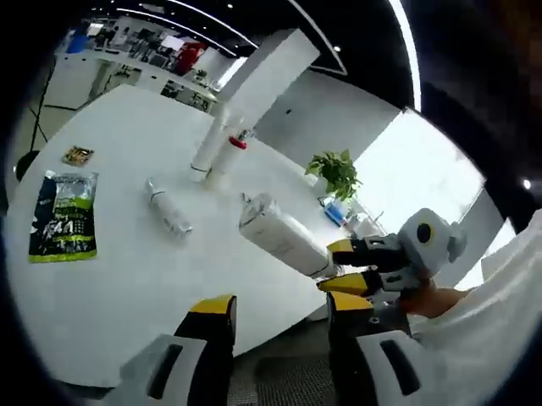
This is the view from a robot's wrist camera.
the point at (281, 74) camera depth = 2.22 meters
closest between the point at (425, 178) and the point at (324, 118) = the point at (425, 178)
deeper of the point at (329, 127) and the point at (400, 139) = the point at (329, 127)
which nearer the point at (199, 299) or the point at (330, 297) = the point at (330, 297)
